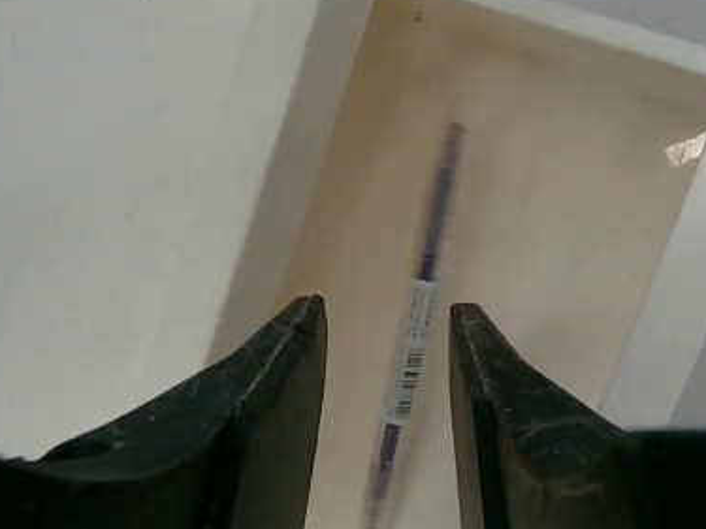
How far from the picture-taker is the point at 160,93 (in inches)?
7.45

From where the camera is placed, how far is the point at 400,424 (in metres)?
0.255

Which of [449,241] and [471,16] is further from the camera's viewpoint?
[449,241]

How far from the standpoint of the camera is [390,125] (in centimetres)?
24.1

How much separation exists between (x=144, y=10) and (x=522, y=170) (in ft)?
0.377

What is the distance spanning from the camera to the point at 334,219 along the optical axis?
10.00 inches

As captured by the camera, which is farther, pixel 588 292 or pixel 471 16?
pixel 588 292

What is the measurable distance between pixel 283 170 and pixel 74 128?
74mm

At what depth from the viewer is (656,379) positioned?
0.144m

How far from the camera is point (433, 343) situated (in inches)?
9.60

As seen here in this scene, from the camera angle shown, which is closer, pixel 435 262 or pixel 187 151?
pixel 187 151

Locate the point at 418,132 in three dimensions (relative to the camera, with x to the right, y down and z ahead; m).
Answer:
(0.021, -0.043, 0.237)

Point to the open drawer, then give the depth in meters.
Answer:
[561,247], 0.216 meters

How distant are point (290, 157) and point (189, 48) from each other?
0.141 ft

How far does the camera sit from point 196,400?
9.8cm

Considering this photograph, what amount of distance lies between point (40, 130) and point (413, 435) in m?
0.150

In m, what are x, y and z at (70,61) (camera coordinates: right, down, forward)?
(-0.077, -0.056, 0.206)

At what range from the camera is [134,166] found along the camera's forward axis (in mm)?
195
